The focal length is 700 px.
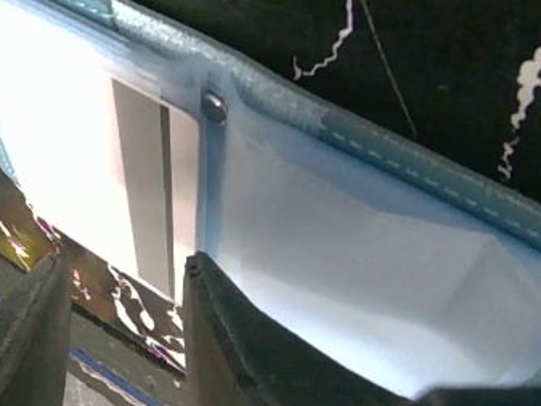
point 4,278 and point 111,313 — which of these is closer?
point 111,313

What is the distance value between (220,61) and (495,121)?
4.3 cm

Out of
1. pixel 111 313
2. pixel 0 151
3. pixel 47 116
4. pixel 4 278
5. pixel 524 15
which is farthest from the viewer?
pixel 4 278

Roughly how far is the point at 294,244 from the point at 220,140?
27 mm

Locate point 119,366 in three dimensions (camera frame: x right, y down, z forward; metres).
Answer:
(-0.081, 0.087, 0.367)

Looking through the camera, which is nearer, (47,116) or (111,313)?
(47,116)

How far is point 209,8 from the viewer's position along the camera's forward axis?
0.115 metres

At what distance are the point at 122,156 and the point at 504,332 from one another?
0.082 metres

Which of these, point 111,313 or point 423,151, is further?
point 111,313

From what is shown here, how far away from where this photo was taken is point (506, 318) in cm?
12.2

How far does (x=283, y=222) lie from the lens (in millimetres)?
136

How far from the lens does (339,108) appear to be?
0.116 m

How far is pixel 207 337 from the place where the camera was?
0.100 m

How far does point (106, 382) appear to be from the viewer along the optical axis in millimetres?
396

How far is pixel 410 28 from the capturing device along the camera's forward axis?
3.84 inches

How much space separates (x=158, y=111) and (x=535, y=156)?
6.4 cm

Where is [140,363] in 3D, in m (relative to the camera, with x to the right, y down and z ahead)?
(-0.064, 0.078, 0.336)

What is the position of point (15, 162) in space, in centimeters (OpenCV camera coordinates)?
(-7.5, -1.2, 19.5)

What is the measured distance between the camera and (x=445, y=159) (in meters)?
0.109

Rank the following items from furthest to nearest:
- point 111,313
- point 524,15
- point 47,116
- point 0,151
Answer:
point 111,313
point 0,151
point 47,116
point 524,15

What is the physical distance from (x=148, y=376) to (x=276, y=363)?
0.888ft

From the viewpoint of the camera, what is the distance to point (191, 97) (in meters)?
0.124

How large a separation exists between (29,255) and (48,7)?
193 mm
